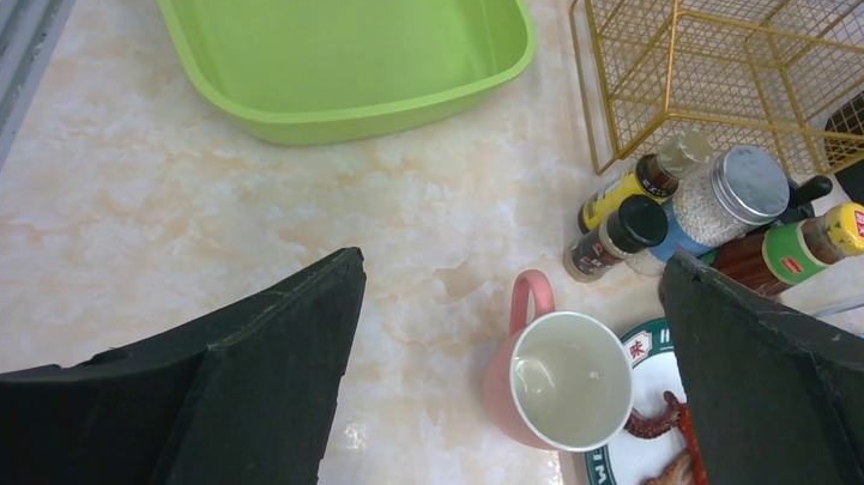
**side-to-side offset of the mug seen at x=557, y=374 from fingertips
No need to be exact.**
4 cm right

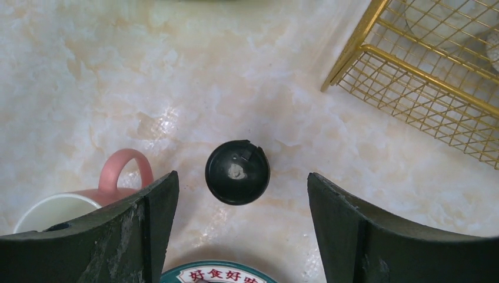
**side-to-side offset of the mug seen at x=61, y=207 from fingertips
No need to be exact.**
13 cm left

